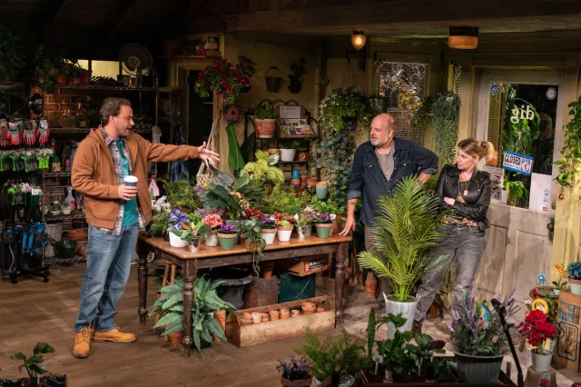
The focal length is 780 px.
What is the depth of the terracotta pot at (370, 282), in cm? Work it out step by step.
Opposite edges: (371, 271), (370, 297)
Real size ≈ 25.5 cm
Size in pixels = √((371 − 370)² + (297 − 271)²) = 26 px
Depth = focal length × real size / size in pixels = 780 × 25.5 / 26 = 765.0 cm
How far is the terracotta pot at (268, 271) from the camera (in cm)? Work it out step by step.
Opposite edges: (267, 261), (267, 279)
Real size ≈ 15.7 cm
Size in pixels = 279 − 261 = 18 px
Depth = focal length × real size / size in pixels = 780 × 15.7 / 18 = 680.3 cm
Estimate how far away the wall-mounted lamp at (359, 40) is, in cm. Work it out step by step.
Opposite edges: (358, 30), (358, 50)
Real size ≈ 18.5 cm
Size in pixels = 50 − 30 = 20 px
Depth = focal length × real size / size in pixels = 780 × 18.5 / 20 = 721.5 cm
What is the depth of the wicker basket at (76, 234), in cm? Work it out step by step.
Opposite edges: (63, 235), (87, 233)
Real size ≈ 29.3 cm
Size in pixels = √((87 − 63)² + (235 − 233)²) = 24 px
Depth = focal length × real size / size in pixels = 780 × 29.3 / 24 = 952.2 cm
